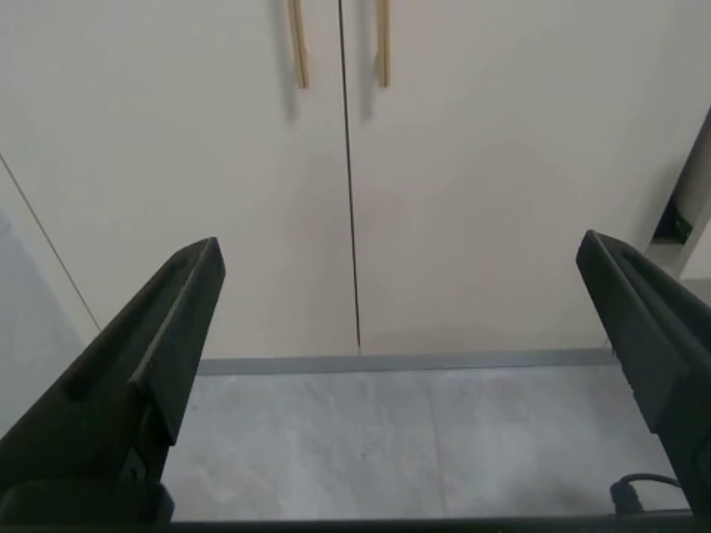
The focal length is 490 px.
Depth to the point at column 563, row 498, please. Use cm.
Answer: Estimated at 69.6 cm.
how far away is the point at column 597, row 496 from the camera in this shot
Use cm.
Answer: Close to 69.3 cm.
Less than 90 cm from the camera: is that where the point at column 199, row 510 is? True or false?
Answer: true
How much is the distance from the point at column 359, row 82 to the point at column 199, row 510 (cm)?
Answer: It comes to 62.8 cm.
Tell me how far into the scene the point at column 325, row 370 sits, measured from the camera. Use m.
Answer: Depth: 0.876 m.
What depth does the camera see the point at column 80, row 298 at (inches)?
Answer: The camera is 27.2 in from the point at column 80, row 298.
